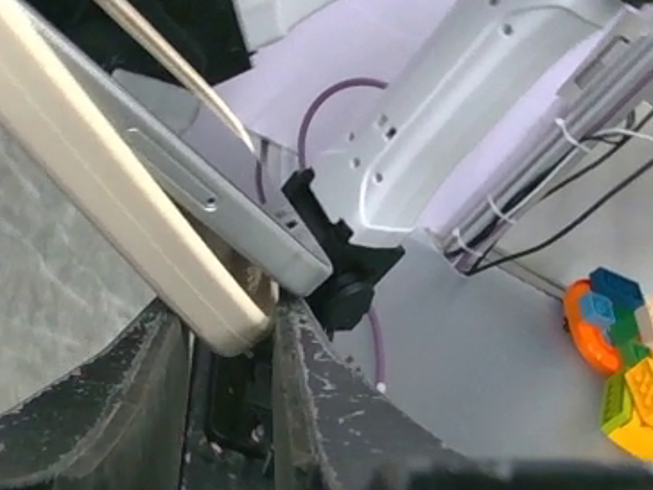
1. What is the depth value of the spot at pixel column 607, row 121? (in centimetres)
Measured from the camera, the spot at pixel column 607, row 121 is 77.4 cm away.
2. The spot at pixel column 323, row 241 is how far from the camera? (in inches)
The spot at pixel column 323, row 241 has a depth from the camera of 18.7 in.
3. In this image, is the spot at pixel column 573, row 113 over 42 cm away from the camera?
Yep
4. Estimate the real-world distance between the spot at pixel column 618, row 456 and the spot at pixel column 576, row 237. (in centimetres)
Measured in 3D, the distance from the spot at pixel column 618, row 456 to the spot at pixel column 576, row 237 is 34.9 cm.
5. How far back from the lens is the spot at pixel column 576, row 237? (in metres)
In this image, the depth of the spot at pixel column 576, row 237 is roughly 1.060 m.
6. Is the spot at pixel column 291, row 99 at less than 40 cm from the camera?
Nope
